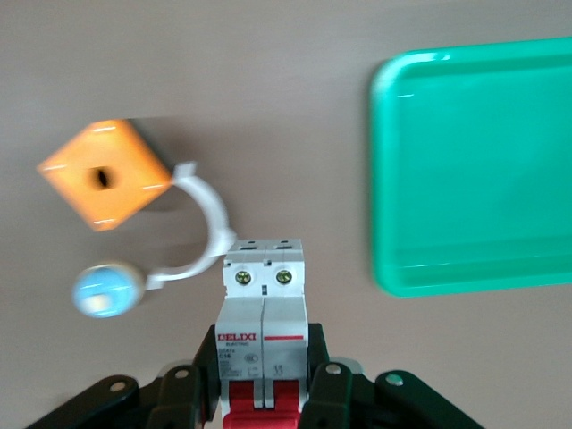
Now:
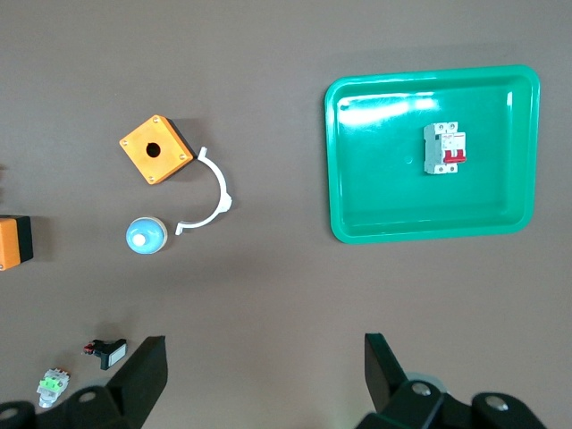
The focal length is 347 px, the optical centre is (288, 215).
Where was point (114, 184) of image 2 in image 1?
[57, 216]
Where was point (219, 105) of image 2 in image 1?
[209, 95]
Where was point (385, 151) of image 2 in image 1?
[461, 163]
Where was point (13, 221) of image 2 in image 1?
out of view
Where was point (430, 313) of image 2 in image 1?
[498, 370]
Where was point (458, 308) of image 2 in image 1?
[535, 364]
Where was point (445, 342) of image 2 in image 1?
[513, 403]
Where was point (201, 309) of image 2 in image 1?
hidden
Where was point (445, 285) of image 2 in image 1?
[522, 338]
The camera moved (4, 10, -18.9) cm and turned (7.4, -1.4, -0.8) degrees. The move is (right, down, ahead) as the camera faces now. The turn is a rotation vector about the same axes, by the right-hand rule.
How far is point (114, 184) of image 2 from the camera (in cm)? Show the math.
Same point in image 1: (57, 216)
Lens distortion: small
Corrected for the turn = (57, 216) rotated by (-7.4, 1.4, 0.8) degrees = (67, 258)
Shift in y = 258 − 184 = 74 px
Pixels from centre = 258 − 215 = 43 px
Depth = (focal length × move down − pixels from centre × move ahead) ÷ shift = (347 × 10 − 43 × (-18.9)) ÷ 74 = (3470 − (-812.7)) ÷ 74 = 4282.7 ÷ 74 = 57.9 cm
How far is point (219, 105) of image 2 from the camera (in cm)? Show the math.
Same point in image 1: (209, 95)
Lens distortion: small
Corrected for the turn = (209, 95) rotated by (-7.4, 1.4, 0.8) degrees = (222, 143)
Shift in y = 143 − 105 = 38 px
Pixels from centre = 143 − 215 = -72 px
Depth = (focal length × move down − pixels from centre × move ahead) ÷ shift = (347 × 10 − (-72) × (-18.9)) ÷ 38 = (3470 − 1360.8) ÷ 38 = 2109.2 ÷ 38 = 55.5 cm
